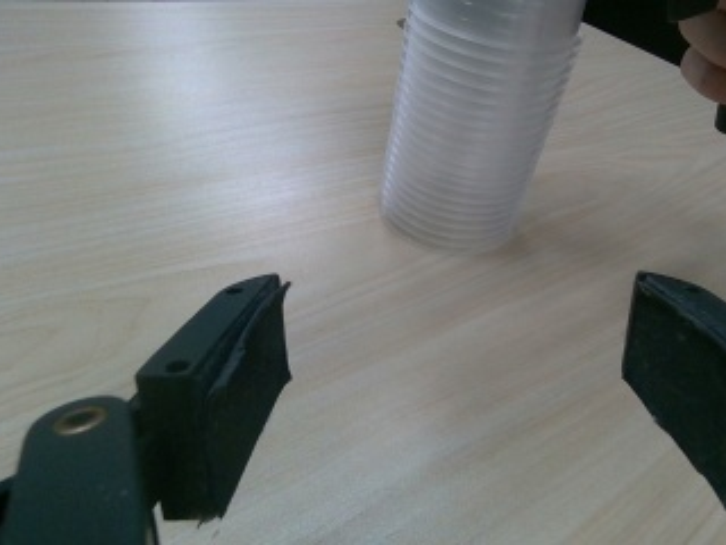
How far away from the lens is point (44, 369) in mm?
172

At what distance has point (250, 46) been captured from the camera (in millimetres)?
391

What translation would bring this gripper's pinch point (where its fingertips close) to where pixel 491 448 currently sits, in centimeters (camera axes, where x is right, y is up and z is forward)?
(2.3, -5.2, 5.1)

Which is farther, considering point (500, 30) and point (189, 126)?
point (189, 126)

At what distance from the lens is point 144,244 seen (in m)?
0.219

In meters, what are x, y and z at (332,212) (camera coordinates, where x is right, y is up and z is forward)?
(-0.015, 0.030, 0.249)

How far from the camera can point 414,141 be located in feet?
0.679

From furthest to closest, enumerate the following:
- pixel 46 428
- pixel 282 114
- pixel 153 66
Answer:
pixel 153 66 → pixel 282 114 → pixel 46 428

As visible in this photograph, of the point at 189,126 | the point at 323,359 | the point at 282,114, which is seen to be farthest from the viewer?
the point at 282,114

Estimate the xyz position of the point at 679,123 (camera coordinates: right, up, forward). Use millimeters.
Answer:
(265, 125, 387)

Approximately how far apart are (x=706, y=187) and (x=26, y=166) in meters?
0.397

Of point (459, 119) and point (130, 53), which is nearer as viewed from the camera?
point (459, 119)

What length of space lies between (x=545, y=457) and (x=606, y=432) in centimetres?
2.8

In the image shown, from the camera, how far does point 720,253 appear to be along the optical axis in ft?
0.846

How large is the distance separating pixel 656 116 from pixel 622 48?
182mm

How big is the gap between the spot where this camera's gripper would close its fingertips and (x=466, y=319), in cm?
9.6

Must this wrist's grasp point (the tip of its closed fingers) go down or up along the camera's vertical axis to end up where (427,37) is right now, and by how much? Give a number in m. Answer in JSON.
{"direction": "up", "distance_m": 0.095}

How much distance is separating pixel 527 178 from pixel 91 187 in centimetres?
20.4

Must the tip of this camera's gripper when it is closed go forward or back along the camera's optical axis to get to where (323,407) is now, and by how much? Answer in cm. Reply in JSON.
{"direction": "forward", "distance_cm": 5.8}

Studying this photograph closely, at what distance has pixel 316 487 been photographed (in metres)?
0.150

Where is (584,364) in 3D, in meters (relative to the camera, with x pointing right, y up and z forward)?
(0.090, -0.037, 0.192)

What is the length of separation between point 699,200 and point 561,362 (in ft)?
0.631

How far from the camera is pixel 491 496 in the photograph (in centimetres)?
15.1

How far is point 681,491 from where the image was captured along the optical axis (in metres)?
0.156

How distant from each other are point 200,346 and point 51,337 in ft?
0.452

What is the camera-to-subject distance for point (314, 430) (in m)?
0.163

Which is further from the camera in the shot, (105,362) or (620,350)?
(620,350)
